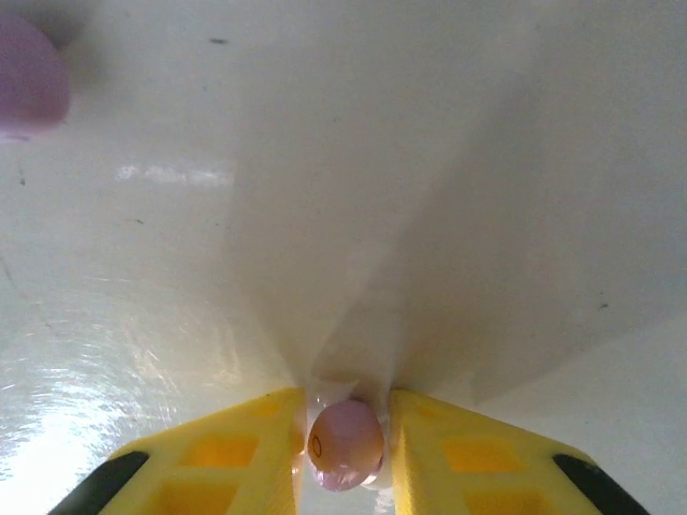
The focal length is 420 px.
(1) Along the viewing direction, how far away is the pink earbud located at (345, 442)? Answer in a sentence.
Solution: It's 0.08 m away.
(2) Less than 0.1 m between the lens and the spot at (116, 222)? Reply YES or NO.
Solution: YES.
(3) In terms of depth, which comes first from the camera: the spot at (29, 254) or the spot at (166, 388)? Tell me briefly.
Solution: Looks like the spot at (29, 254).
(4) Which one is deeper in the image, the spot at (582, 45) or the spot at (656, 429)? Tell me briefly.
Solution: Farther: the spot at (656, 429)
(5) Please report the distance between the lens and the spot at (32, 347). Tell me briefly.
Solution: Somewhere near 0.09 m.
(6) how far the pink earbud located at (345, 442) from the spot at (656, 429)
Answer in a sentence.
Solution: I get 0.07 m.
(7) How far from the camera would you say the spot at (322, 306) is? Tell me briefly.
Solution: Estimated at 0.07 m.
